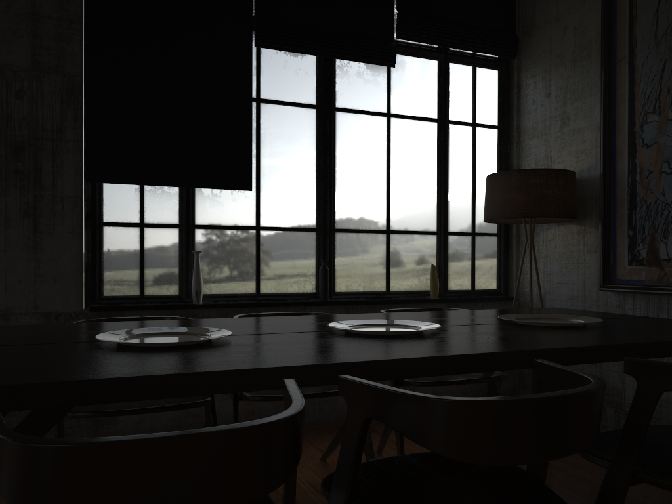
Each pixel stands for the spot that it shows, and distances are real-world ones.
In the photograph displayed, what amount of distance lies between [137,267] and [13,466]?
344cm

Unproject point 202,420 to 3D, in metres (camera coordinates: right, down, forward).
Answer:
(-1.03, 1.15, 4.47)

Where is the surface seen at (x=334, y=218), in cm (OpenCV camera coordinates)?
(-1, -44, 496)

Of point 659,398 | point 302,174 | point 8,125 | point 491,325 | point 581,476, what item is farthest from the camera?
point 302,174

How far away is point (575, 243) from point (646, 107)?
1.21 m

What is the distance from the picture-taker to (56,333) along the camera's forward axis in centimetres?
255

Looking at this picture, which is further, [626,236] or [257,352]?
[626,236]

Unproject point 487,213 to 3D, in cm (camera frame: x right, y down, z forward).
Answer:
(126, -47, 481)

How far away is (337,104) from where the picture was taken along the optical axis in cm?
498

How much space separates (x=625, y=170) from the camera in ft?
14.4

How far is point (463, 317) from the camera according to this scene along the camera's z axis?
3406 millimetres

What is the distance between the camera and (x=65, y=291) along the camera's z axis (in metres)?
4.09

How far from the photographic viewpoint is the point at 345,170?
16.4ft

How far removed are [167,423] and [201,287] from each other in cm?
105

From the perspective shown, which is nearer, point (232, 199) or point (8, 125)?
point (8, 125)

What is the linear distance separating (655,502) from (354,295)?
2.66 meters

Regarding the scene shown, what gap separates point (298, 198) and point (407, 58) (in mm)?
1664

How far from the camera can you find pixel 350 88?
502cm

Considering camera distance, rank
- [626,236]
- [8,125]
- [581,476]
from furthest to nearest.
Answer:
[626,236]
[8,125]
[581,476]

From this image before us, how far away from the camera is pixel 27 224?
400 centimetres

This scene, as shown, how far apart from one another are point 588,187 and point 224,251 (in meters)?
3.03

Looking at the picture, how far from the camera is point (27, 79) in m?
3.99
